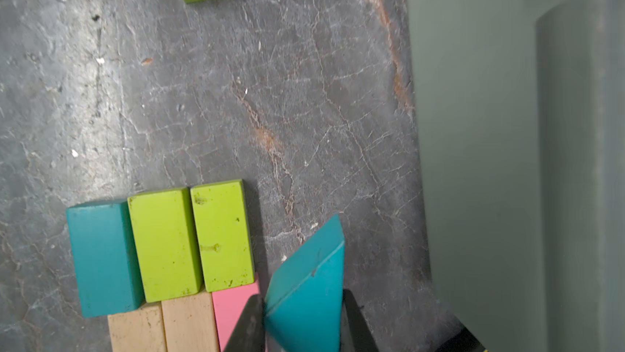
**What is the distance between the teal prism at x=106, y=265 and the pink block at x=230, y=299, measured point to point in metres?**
0.073

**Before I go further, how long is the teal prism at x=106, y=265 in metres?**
0.062

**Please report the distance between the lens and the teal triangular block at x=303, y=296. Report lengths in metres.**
0.080

